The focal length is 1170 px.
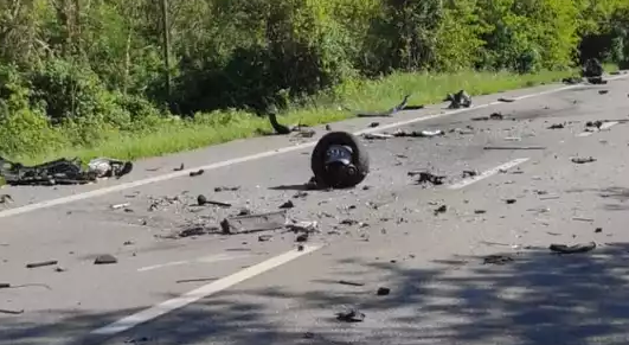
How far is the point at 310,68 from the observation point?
2502 cm

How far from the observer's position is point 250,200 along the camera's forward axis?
11686 mm

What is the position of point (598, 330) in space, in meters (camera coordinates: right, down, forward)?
(1.59, 0.88, 6.59)

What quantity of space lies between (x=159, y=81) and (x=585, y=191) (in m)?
14.3

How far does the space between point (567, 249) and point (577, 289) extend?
140cm

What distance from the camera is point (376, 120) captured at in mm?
21253

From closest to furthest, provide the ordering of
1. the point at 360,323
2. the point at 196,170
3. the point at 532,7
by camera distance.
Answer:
the point at 360,323 → the point at 196,170 → the point at 532,7

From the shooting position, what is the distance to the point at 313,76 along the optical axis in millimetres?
25061

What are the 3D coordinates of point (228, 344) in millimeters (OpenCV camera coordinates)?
(-461, 914, 6339)

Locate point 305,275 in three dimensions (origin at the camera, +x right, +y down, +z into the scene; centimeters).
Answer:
(-6, 71, 813)

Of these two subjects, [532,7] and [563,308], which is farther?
[532,7]

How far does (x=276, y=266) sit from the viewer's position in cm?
848

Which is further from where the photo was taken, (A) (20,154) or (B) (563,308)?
(A) (20,154)

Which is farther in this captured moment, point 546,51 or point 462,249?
point 546,51

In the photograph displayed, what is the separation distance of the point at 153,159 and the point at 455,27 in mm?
18778

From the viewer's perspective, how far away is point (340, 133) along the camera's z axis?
12704 millimetres

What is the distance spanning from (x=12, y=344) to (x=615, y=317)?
11.2ft

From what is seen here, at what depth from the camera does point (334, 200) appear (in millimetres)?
11670

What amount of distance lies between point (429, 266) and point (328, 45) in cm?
1692

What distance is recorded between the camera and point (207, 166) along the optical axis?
14.6 meters

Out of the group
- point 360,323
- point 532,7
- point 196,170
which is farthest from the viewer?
point 532,7

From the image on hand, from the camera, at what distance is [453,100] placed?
2458cm

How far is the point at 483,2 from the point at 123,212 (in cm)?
2674
